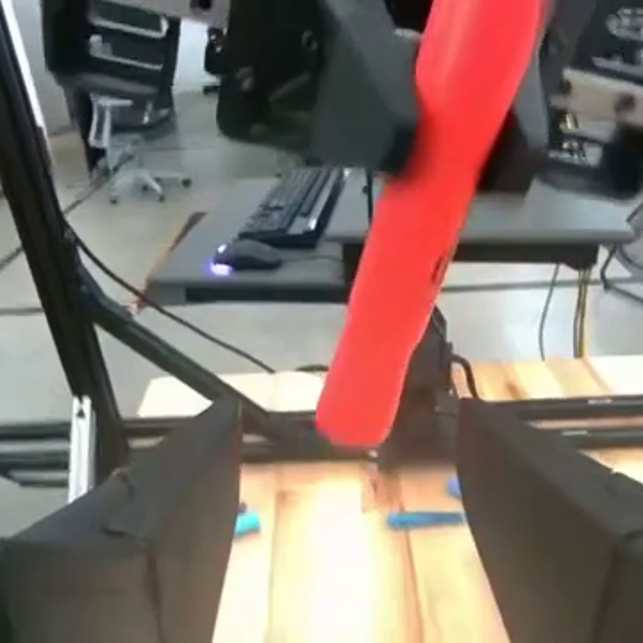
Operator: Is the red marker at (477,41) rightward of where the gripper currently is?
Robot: yes
